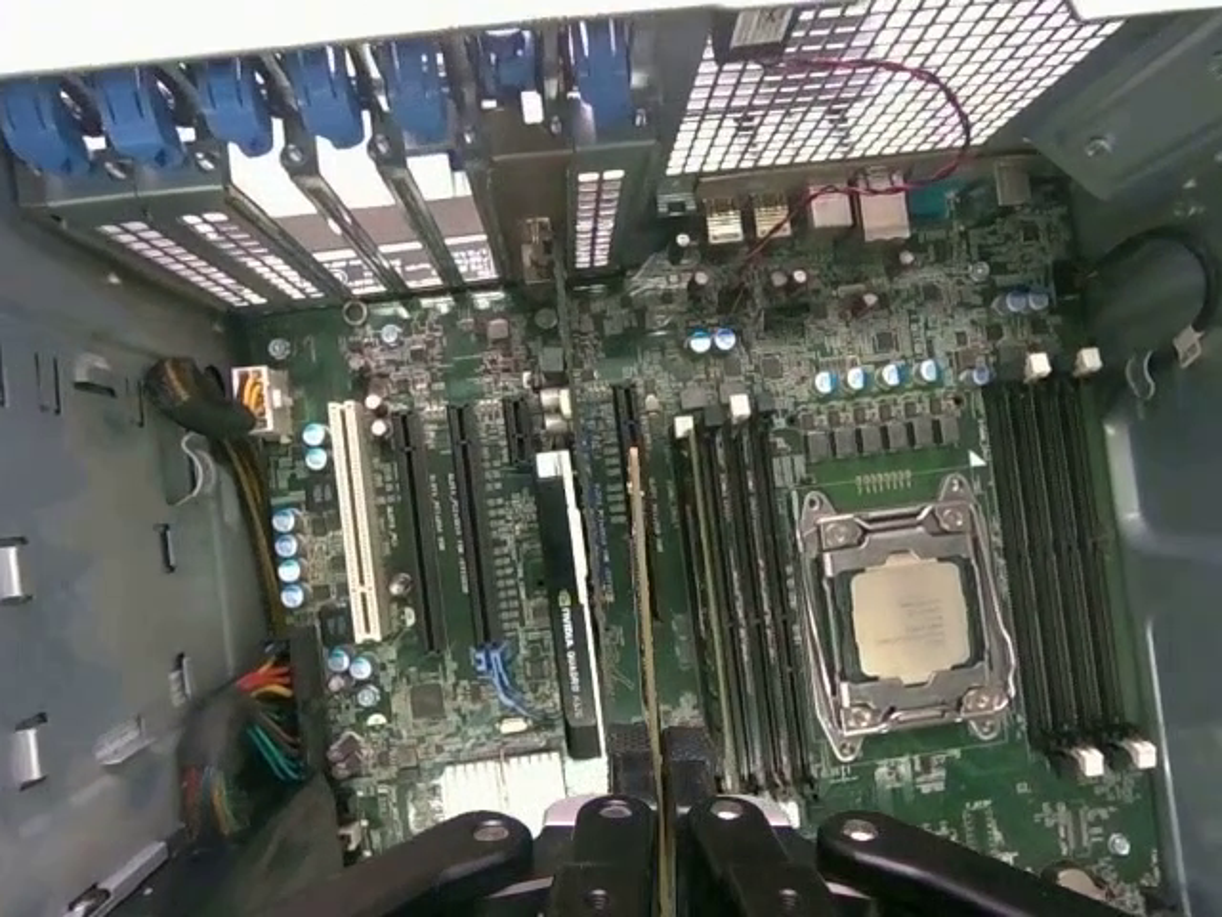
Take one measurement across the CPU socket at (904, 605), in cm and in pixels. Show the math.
True size ≈ 8.3 cm
Opposite edges: (892, 508), (921, 726)
Size in the image = sqrt((921 - 892)^2 + (726 - 508)^2) = 220 px
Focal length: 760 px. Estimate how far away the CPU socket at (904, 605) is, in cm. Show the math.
Distance from the camera = focal length * true size / size in the image = 760 * 8.3 / 220 = 28.7 cm
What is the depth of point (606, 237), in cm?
24.7
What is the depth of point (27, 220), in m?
0.176
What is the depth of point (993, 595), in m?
0.290
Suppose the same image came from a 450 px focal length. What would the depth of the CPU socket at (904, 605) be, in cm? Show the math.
Distance from the camera = focal length * true size / size in the image = 450 * 8.3 / 220 = 17.0 cm
